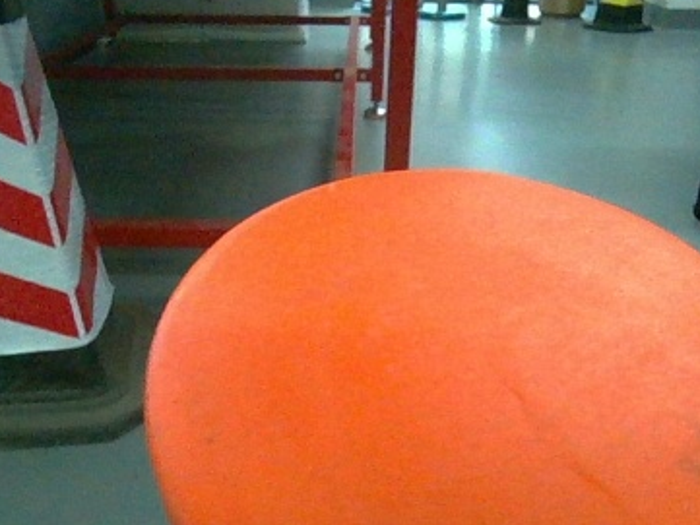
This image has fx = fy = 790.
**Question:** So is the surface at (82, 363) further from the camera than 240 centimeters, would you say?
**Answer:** no

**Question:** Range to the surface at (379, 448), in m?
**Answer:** 0.065 meters

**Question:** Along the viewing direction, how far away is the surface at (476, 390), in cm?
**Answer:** 6.5 centimeters

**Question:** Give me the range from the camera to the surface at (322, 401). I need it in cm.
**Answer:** 6.5 centimeters

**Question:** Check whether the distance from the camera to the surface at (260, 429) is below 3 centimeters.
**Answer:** no

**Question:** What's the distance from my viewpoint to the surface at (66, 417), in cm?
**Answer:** 104.7 centimeters

